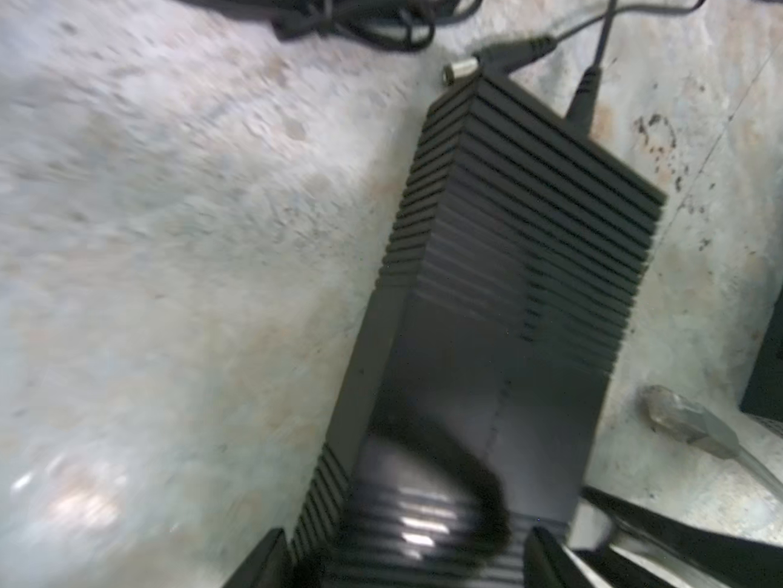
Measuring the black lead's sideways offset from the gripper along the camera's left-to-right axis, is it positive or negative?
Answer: Positive
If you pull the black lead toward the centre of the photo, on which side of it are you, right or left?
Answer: Left
